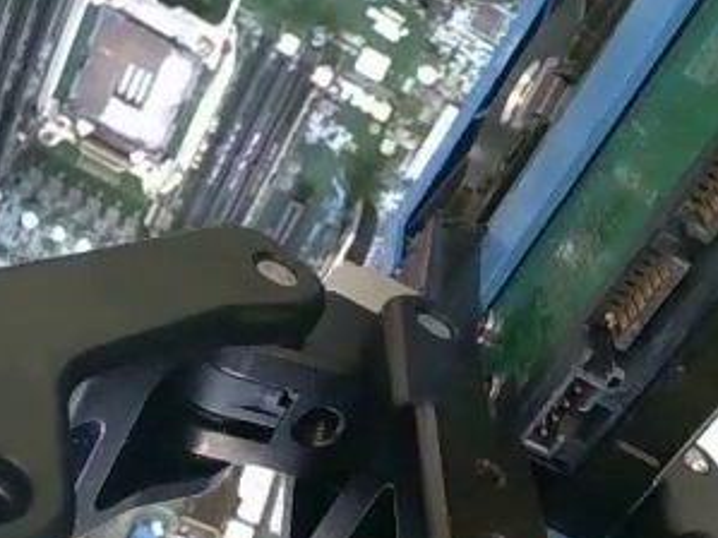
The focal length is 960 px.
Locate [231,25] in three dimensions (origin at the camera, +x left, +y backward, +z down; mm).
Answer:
(60, -481, -117)

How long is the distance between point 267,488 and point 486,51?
258 mm

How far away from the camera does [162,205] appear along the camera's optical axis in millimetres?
528

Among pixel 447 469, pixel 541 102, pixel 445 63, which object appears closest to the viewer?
pixel 447 469

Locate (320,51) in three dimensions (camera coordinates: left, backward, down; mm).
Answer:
(17, -481, -106)

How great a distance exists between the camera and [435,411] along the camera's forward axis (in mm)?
96

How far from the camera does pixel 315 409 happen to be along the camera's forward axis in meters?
0.11

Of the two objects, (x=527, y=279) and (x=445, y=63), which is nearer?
(x=527, y=279)

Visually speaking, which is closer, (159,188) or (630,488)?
(630,488)

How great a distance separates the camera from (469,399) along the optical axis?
101 millimetres

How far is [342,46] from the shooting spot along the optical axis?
18.89 inches

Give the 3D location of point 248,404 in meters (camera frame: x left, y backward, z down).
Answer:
(0.012, -0.106, 0.015)

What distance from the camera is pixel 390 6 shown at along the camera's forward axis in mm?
469

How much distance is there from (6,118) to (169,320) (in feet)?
1.52

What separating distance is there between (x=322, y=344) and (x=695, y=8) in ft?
0.20

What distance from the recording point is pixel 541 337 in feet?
0.39

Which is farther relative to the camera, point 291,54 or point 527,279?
point 291,54

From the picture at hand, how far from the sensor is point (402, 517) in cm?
8.7

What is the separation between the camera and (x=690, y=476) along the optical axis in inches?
4.61

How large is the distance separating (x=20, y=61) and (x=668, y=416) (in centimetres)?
46.0

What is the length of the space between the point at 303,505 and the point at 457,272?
4.4cm

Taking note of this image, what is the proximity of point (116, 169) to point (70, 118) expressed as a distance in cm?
3.3

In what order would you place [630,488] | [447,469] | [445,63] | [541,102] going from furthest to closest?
[445,63]
[541,102]
[630,488]
[447,469]
